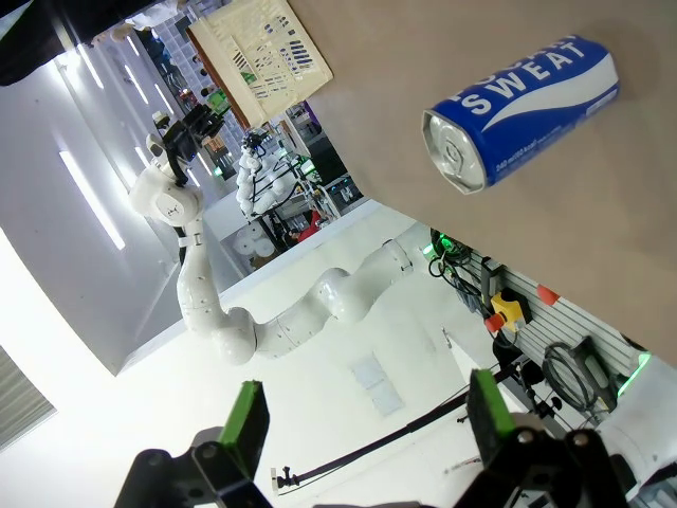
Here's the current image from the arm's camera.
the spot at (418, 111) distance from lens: 49.0 cm
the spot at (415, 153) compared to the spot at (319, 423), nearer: The spot at (415, 153)
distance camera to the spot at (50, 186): 223.3 cm
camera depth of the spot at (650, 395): 34.6 cm
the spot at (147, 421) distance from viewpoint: 203.7 cm
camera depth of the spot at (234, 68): 65.5 cm
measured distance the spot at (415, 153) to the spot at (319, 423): 217.6 cm
